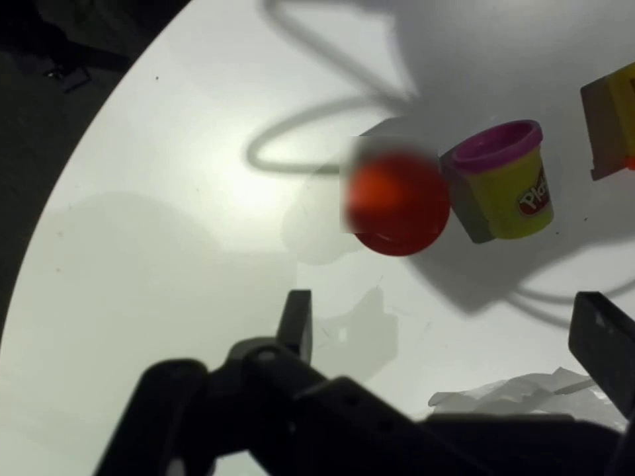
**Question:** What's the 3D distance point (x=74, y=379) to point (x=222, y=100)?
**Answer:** approx. 22.2cm

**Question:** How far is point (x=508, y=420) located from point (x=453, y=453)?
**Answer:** approx. 2.6cm

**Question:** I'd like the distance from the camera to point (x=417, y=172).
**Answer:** approx. 19.3cm

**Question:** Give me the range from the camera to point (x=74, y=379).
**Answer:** approx. 35.4cm

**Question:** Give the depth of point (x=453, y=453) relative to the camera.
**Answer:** approx. 7.5cm

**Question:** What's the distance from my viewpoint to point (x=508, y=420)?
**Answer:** approx. 9.4cm

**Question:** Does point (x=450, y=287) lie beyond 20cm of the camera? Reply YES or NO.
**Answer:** YES

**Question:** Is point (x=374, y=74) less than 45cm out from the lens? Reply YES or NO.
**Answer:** YES

